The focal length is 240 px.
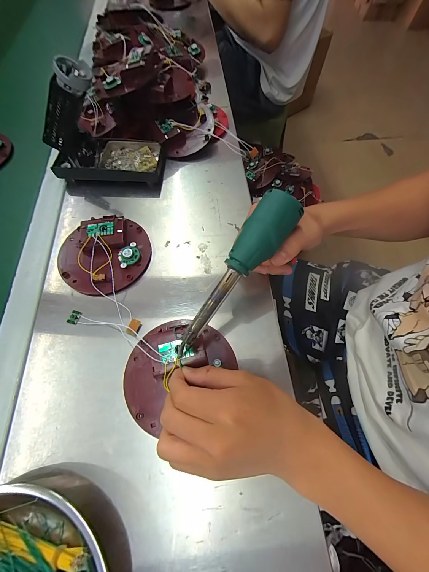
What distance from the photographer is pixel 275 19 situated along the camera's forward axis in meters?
0.61

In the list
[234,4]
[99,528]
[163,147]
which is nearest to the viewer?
[99,528]

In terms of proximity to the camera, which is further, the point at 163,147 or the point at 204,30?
the point at 204,30

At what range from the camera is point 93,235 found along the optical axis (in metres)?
0.32

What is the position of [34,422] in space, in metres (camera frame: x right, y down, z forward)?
(-0.186, 0.141, 0.247)

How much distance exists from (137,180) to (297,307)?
36.9 cm

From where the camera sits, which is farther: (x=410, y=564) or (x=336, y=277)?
(x=336, y=277)

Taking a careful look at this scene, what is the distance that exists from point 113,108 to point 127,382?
0.44m

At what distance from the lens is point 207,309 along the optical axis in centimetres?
23.1

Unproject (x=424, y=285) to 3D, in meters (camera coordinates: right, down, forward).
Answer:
(0.252, 0.000, 0.286)

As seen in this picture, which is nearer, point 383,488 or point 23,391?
point 383,488

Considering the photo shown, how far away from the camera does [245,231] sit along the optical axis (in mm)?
231

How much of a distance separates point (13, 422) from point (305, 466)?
288mm

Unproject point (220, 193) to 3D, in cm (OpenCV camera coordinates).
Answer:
(0.9, -15.2, 39.0)

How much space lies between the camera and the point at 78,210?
0.37 meters

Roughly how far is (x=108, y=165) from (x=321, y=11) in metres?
0.88

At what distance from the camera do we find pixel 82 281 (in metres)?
0.31

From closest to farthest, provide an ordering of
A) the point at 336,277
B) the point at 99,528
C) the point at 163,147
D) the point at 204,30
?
1. the point at 99,528
2. the point at 163,147
3. the point at 336,277
4. the point at 204,30

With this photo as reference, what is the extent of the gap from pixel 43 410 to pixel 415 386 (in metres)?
0.41

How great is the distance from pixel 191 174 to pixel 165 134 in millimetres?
84

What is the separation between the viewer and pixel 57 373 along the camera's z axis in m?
0.27

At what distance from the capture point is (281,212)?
0.22 m

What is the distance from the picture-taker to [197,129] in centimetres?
42.1
